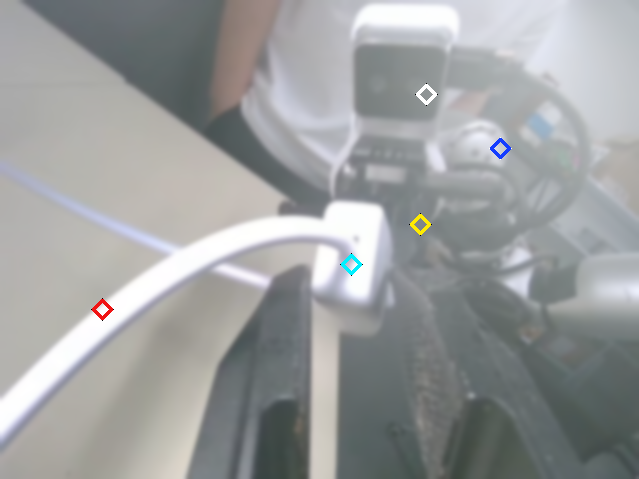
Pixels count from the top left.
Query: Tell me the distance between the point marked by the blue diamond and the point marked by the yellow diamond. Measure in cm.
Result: 18.4
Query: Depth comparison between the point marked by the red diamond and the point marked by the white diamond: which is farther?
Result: point marked by the white diamond
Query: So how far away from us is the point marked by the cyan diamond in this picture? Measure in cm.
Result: 9.7
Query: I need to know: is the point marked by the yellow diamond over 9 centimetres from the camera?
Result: Yes
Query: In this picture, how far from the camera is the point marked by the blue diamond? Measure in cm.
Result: 33.2
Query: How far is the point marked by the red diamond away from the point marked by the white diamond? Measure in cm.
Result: 16.2
